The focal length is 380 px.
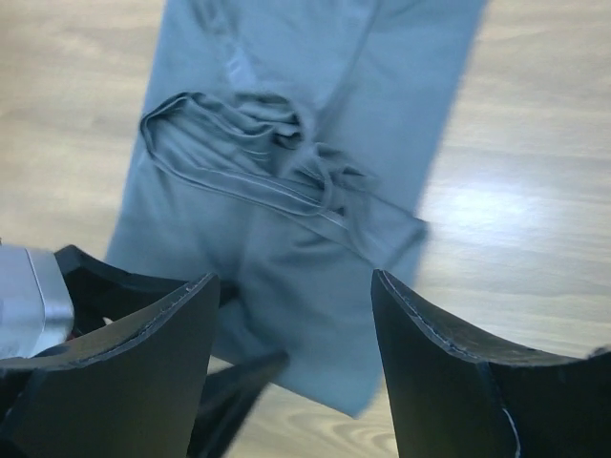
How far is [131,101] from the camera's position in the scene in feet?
1.001

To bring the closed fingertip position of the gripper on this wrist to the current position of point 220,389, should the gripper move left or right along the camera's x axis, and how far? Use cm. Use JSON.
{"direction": "left", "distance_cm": 4.1}

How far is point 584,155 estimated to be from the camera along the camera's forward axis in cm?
24.4

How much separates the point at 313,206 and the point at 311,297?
6.7 cm

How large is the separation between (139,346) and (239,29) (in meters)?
0.273

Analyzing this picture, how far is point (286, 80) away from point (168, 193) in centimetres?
12.8

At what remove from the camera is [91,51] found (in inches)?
12.22

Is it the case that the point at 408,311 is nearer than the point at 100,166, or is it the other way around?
the point at 408,311

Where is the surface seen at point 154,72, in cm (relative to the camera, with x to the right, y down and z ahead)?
(-12.3, -12.8, 30.0)

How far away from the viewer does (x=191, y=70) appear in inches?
11.57

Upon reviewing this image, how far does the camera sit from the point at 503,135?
253mm

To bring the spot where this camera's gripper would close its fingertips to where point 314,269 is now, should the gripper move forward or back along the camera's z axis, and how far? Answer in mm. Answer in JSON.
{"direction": "forward", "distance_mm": 132}

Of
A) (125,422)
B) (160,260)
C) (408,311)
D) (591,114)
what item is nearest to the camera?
(125,422)

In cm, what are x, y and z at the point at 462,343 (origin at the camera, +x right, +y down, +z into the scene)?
(3.2, 2.3, 7.8)

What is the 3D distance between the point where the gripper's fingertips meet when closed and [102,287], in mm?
133

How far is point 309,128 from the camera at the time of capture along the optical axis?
278mm

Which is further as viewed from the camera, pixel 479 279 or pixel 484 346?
pixel 479 279

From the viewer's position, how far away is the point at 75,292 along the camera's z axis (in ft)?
0.687

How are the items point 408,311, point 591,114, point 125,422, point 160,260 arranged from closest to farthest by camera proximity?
point 125,422
point 408,311
point 591,114
point 160,260

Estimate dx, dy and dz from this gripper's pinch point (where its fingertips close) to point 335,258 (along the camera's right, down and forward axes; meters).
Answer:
(0.026, 0.000, 0.129)

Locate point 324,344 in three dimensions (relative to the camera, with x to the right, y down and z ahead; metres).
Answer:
(0.012, 0.085, 0.282)

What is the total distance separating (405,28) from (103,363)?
27.7 cm

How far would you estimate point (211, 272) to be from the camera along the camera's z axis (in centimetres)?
29.7

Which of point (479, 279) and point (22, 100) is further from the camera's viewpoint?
point (22, 100)

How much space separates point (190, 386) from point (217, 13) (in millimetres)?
279

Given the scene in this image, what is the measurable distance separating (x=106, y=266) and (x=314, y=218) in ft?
0.461

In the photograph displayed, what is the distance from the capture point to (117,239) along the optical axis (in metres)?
0.312
